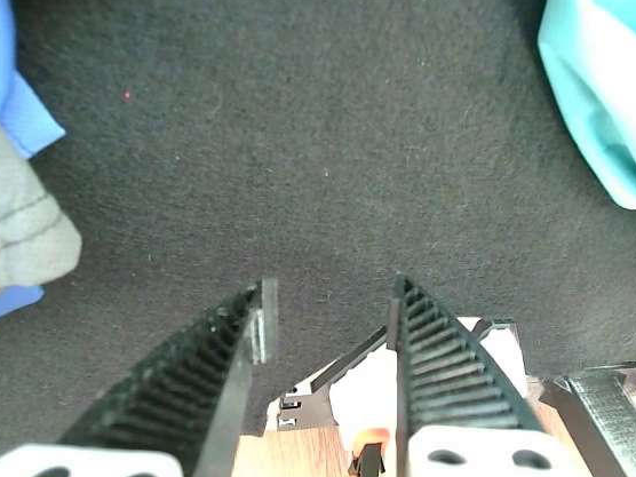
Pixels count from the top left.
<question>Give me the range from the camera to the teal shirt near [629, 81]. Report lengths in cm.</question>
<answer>15.5 centimetres</answer>
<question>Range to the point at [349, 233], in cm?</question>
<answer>20.1 centimetres</answer>
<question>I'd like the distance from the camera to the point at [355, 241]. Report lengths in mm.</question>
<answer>205 millimetres</answer>
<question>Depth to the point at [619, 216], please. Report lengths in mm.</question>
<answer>226 millimetres</answer>
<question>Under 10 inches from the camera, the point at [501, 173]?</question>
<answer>yes</answer>
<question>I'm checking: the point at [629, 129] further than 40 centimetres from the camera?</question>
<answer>no</answer>
